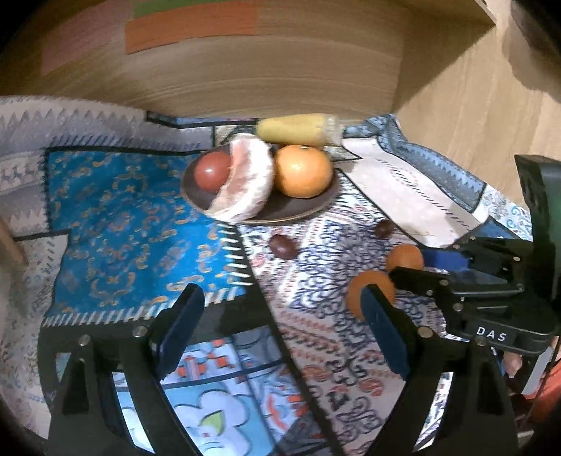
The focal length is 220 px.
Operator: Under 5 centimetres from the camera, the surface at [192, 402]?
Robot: No.
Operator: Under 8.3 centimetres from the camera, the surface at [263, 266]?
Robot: No.
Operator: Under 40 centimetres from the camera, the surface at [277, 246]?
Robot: Yes.
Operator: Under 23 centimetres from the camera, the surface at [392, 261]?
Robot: Yes.
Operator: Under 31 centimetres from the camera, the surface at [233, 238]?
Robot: Yes.
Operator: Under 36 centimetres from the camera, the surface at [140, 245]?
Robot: Yes.
